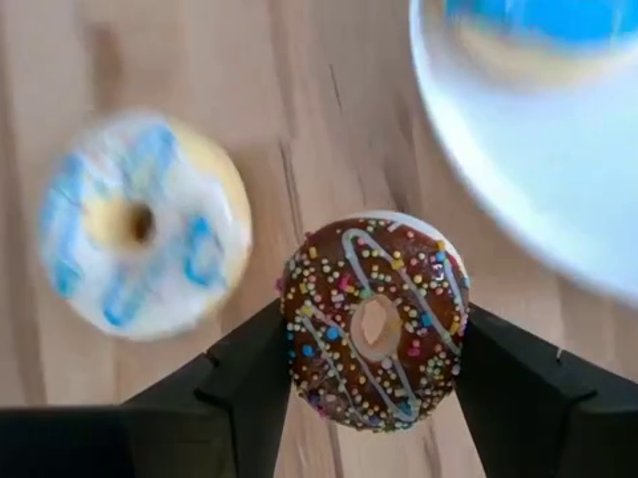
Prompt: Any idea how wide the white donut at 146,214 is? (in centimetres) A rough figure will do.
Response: 8 centimetres

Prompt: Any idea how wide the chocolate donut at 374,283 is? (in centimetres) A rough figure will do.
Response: 4 centimetres

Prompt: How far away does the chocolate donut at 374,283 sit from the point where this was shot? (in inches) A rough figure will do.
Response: 3 inches

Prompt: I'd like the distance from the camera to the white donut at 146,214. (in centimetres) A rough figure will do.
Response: 16 centimetres

